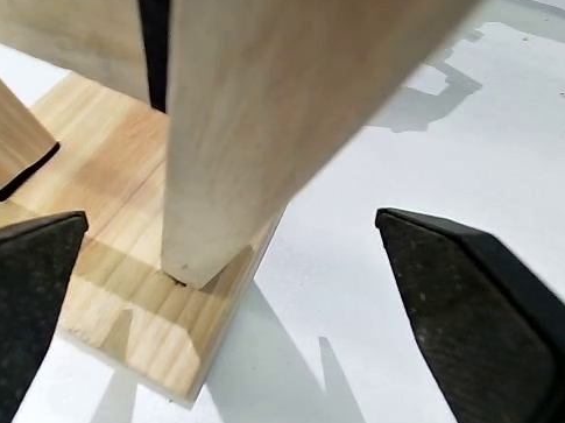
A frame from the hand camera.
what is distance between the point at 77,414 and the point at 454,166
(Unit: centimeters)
I get 24.0 centimeters.
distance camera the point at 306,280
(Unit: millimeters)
174 millimeters from the camera.
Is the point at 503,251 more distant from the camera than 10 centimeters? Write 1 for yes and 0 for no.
0
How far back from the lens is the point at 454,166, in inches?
The depth is 9.2 inches.
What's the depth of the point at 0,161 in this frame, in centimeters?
Looks like 13.6 centimeters.
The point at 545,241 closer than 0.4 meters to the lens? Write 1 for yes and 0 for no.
1
